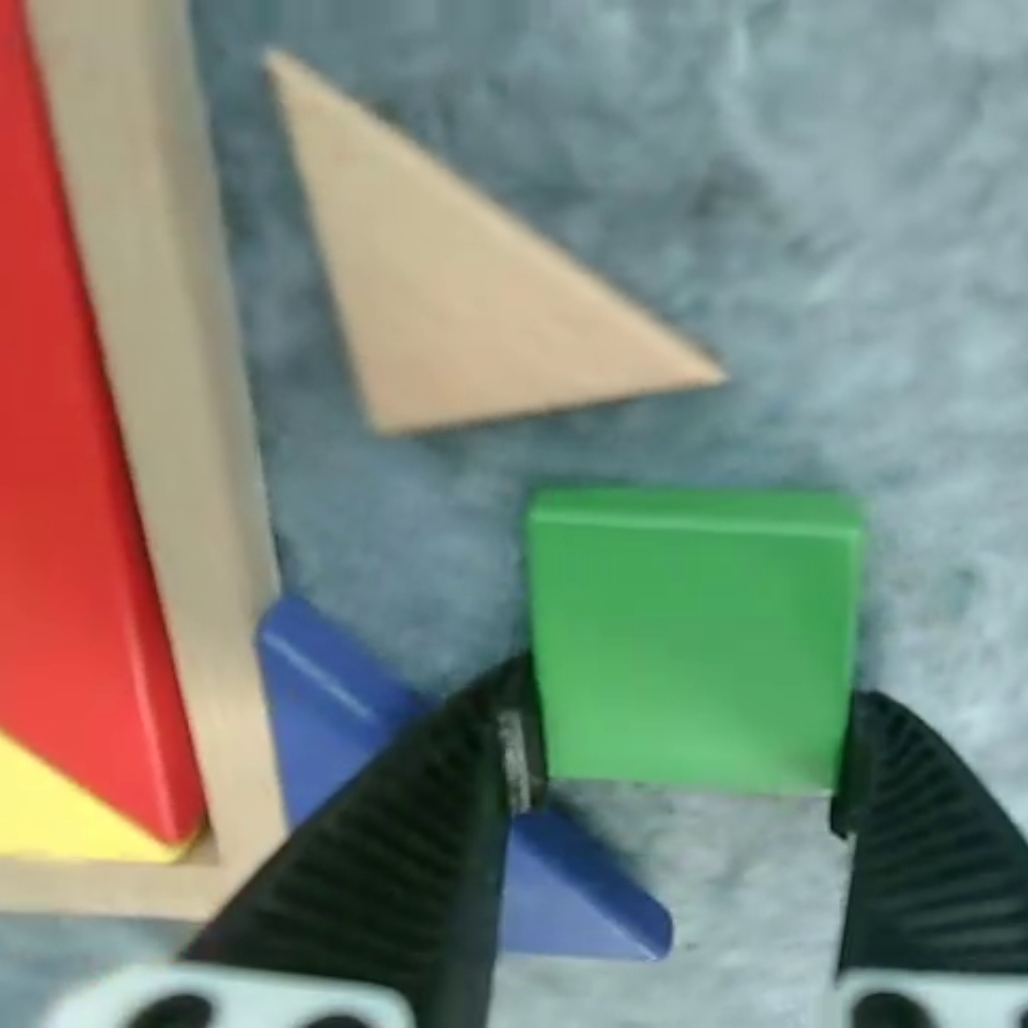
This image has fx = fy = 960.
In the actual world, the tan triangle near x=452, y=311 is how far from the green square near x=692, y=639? It's about 1.6in.
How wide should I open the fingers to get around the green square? About 1.4in.
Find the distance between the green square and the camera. Its depth is about 4.0in.
